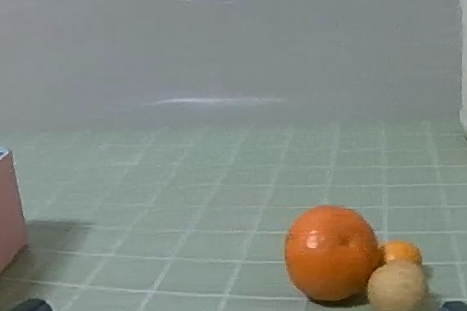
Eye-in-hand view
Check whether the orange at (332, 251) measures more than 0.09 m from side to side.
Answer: No
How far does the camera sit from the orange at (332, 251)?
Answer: 26.5 cm
